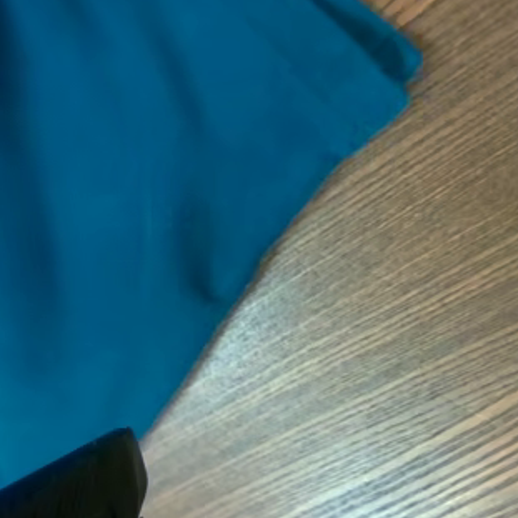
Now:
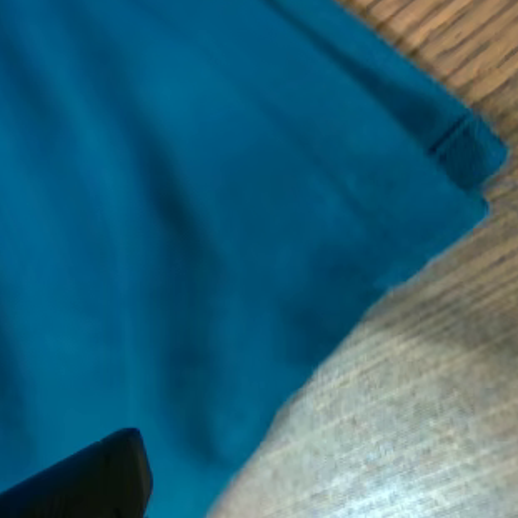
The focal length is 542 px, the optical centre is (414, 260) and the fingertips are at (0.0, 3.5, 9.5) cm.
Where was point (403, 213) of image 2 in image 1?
[351, 104]
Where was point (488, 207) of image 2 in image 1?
[411, 100]
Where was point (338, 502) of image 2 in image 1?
[303, 342]
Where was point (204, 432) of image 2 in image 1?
[202, 276]
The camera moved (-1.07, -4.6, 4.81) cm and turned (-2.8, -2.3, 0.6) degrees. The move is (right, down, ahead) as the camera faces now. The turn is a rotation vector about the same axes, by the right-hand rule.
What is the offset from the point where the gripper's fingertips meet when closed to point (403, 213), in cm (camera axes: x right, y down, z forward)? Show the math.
In image 1: (351, 104)
Lens distortion: small
With the camera's turn undone = (351, 104) rotated by (2.8, 2.3, -0.6) degrees = (370, 76)
Parallax in y = 76 - 213 = -137 px
Pixels from centre = 76 - 260 = -184 px
Depth = (focal length * move down - pixels from centre * move ahead) / parallax = (542 * (-4.6) - (-184) * 4.81) / (-137) = (-2493.2 - (-885.04)) / (-137) = -1608.16 / (-137) = 11.7 cm
Right of the camera = (x - centre x) * depth / focal length = (403 - 414) * 11.7 / 542 = -0.2 cm
Down from the camera = (y - centre y) * depth / focal length = (213 - 260) * 11.7 / 542 = -1.0 cm
Offset = (right, down, depth) - fingertips = (-0.2, -1.0, 11.7) - (0.0, 3.5, 9.5) = (-0.2, -4.5, 2.2) cm
Would closing now pinch that exact spot? no
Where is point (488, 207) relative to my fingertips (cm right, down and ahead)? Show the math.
In image 1: (411, 100)
Lens distortion: small
With the camera's turn undone = (411, 100) rotated by (2.8, 2.3, -0.6) degrees = (431, 71)
Parallax in y = 71 - 207 = -136 px
Pixels from centre = 71 - 260 = -189 px
Depth = (focal length * move down - pixels from centre * move ahead) / parallax = (542 * (-4.6) - (-189) * 4.81) / (-136) = (-2493.2 - (-909.09)) / (-136) = -1584.11 / (-136) = 11.6 cm
Right of the camera = (x - centre x) * depth / focal length = (488 - 414) * 11.6 / 542 = 1.6 cm
Down from the camera = (y - centre y) * depth / focal length = (207 - 260) * 11.6 / 542 = -1.1 cm
Offset = (right, down, depth) - fingertips = (1.6, -1.1, 11.6) - (0.0, 3.5, 9.5) = (1.6, -4.6, 2.1) cm
Would closing now pinch that exact spot? no
